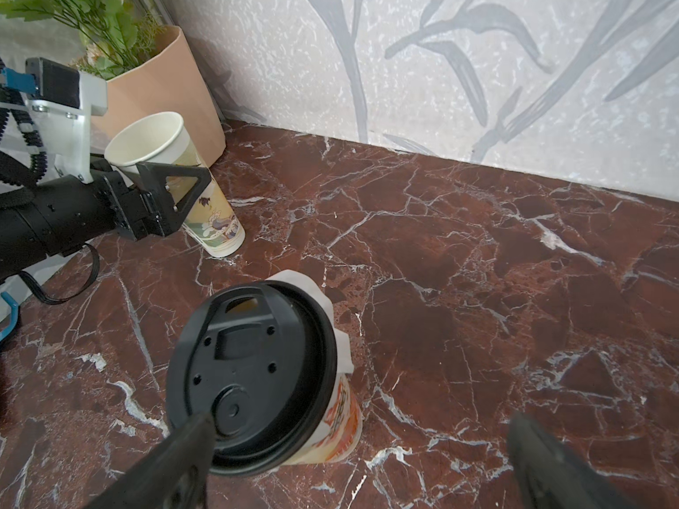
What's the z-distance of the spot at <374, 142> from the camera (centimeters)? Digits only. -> 54.4
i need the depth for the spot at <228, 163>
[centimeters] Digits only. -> 59.3
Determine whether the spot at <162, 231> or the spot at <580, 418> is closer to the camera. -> spot at <580, 418>
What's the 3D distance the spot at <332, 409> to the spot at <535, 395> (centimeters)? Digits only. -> 21.5
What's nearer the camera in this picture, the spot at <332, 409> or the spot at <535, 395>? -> spot at <332, 409>
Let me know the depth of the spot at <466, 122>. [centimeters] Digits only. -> 43.3
